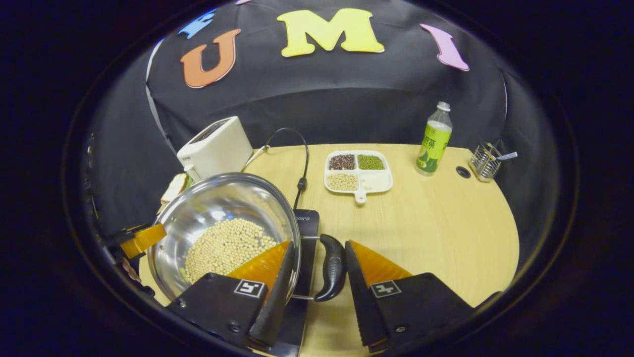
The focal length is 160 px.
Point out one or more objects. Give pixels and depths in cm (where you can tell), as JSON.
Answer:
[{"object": "cooktop", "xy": [306, 223], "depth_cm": 23.5}, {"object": "pot", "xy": [217, 203], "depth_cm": 22.5}, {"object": "green bottle", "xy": [432, 141], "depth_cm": 28.1}, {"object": "wooden table", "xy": [436, 233], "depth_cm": 23.3}, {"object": "wire basket", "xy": [484, 162]}]

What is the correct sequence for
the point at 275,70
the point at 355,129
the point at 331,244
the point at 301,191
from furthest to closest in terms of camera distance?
the point at 355,129, the point at 275,70, the point at 301,191, the point at 331,244

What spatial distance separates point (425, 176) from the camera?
0.347m

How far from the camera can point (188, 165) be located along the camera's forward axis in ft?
0.899

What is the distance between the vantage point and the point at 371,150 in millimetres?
452

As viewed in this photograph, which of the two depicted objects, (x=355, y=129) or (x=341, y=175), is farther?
(x=355, y=129)

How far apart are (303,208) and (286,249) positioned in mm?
200

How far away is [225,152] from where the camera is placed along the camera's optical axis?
349 millimetres

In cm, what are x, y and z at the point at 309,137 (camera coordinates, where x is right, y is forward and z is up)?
(-3.6, 60.6, 20.3)

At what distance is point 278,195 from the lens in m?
0.180

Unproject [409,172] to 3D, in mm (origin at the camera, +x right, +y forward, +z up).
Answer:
(238, 365, 30)

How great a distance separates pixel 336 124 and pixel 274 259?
558 millimetres

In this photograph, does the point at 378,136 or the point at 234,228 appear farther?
the point at 378,136

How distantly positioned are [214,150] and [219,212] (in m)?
0.174

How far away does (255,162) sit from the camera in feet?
1.533

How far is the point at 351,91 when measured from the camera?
458 mm

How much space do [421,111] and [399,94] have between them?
0.123 metres

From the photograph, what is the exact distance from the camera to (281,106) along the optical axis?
0.510m
